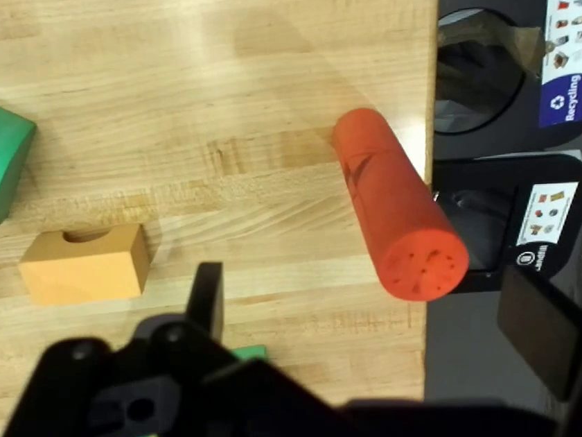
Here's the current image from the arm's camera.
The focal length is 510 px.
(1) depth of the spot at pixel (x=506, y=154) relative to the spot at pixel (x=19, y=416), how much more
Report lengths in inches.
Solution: 32.1 inches
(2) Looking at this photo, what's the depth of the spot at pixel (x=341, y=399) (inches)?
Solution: 18.1 inches
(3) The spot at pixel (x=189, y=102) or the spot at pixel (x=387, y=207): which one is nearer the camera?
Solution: the spot at pixel (x=387, y=207)
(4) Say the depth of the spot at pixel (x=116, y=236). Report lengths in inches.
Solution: 13.7 inches
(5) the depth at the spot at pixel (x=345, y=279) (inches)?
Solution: 15.6 inches
